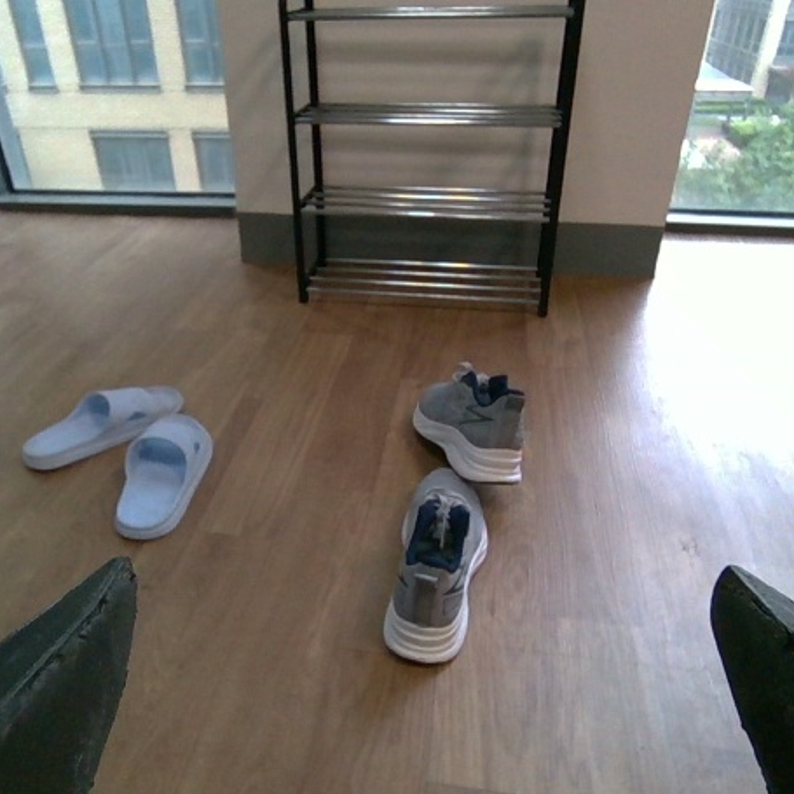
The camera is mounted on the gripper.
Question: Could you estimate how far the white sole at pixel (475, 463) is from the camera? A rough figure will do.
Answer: ~36 inches

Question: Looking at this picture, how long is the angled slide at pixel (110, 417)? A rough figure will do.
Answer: ~10 inches

